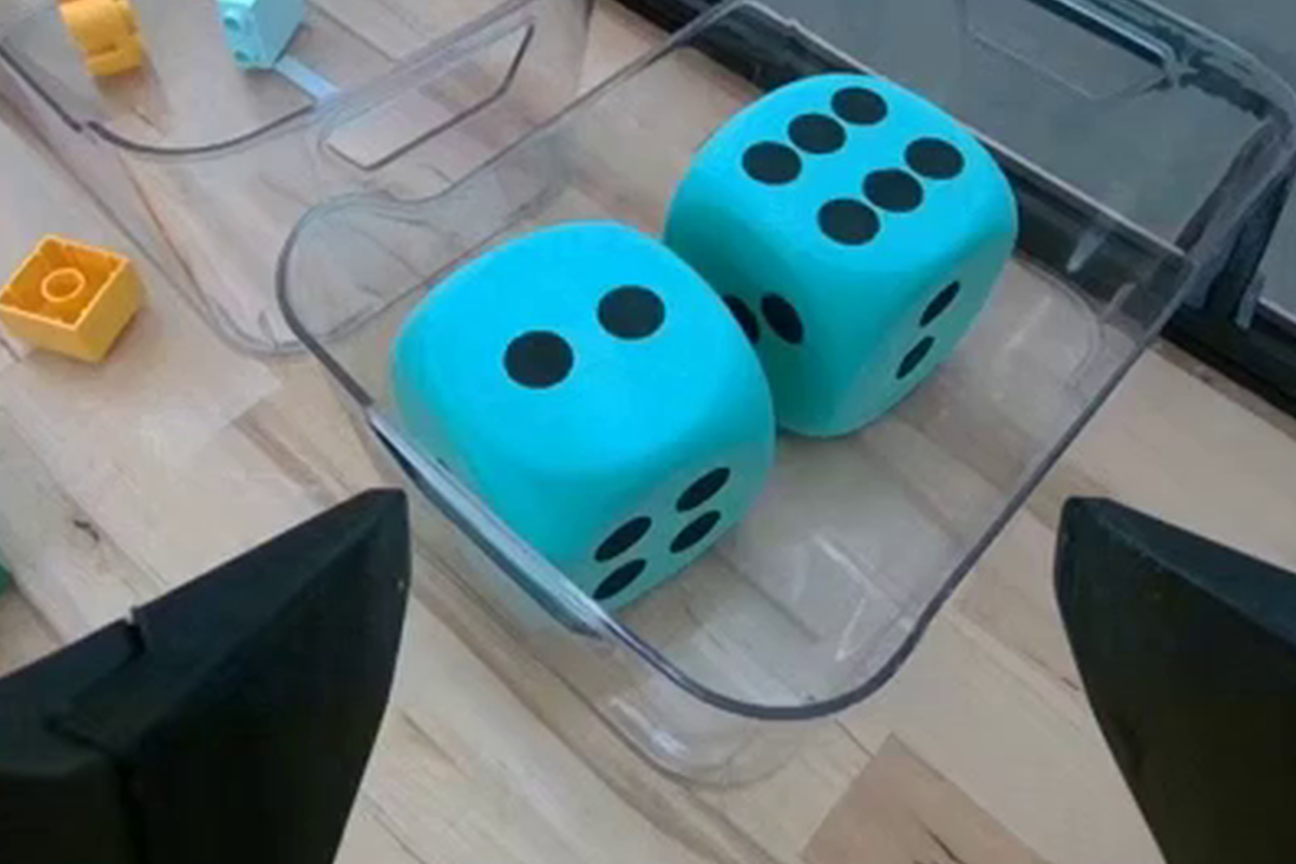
**Question:** If a grasp were aimed at the exact centre of this view, on which side of the gripper would the yellow-orange block seen at <67, 302> be, left or right?
**Answer:** Left

**Question:** In a left-to-right mirrored copy of this picture, which half holds the yellow-orange block seen at <67, 302>: left or right?
**Answer:** Right

